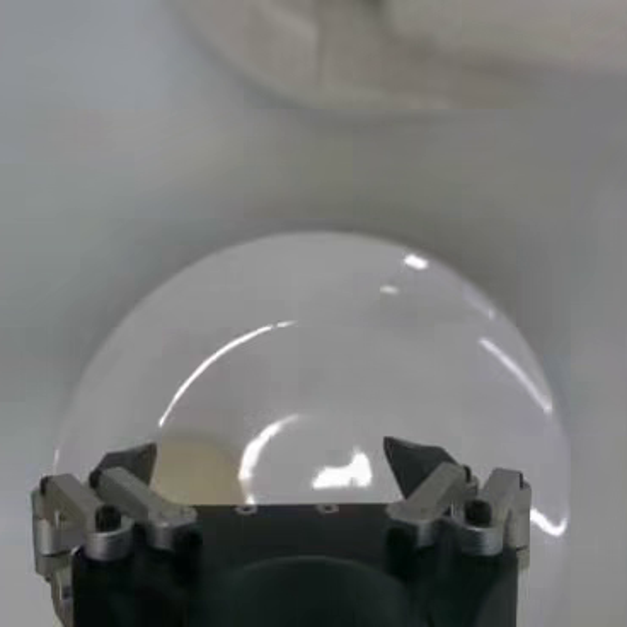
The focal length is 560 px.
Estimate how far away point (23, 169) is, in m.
0.34
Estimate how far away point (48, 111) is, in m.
0.34
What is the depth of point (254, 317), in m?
0.33
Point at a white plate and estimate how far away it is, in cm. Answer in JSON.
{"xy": [317, 345], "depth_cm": 34.1}
